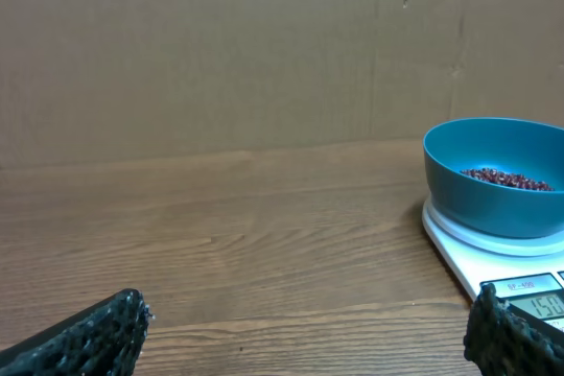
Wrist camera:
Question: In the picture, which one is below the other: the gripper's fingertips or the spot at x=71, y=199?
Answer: the gripper's fingertips

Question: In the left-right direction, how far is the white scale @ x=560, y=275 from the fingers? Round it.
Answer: right by 22 cm

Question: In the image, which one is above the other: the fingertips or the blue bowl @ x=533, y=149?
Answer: the blue bowl @ x=533, y=149

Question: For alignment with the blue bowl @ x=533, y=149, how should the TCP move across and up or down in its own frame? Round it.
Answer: right by 25 cm, then down by 6 cm

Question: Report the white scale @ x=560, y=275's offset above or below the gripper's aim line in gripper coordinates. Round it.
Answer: down by 12 cm

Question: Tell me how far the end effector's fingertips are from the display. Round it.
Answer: 26 cm

